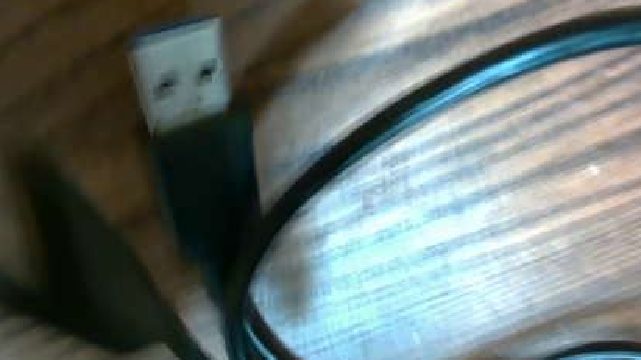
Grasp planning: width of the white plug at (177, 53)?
About 14mm.

